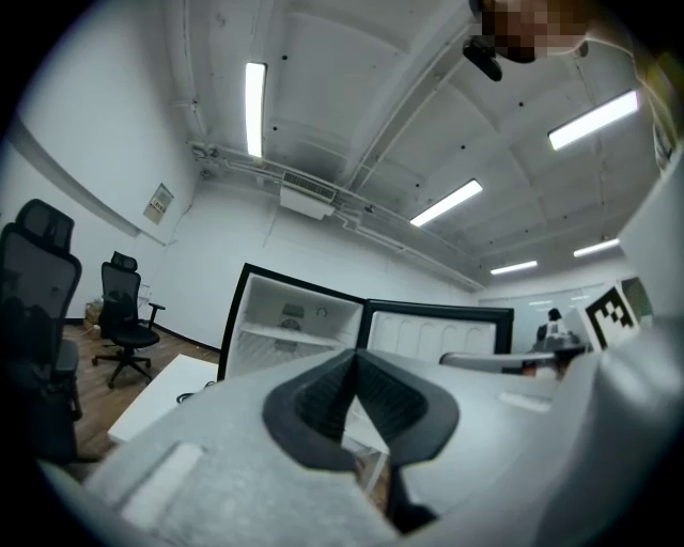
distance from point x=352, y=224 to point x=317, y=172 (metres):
1.201
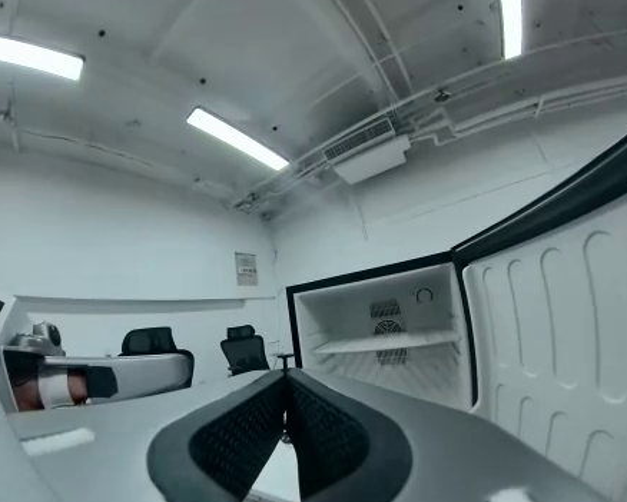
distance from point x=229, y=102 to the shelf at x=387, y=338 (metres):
2.726
